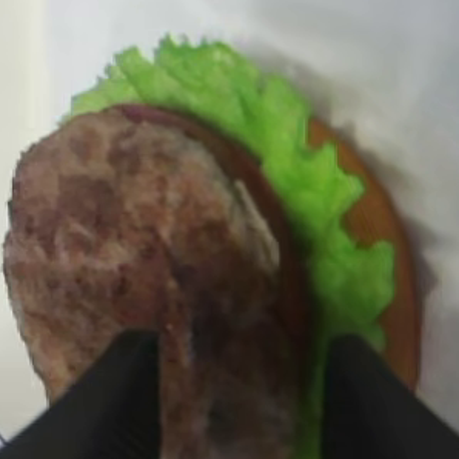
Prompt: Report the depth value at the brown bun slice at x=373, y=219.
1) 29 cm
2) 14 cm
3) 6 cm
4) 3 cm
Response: 2) 14 cm

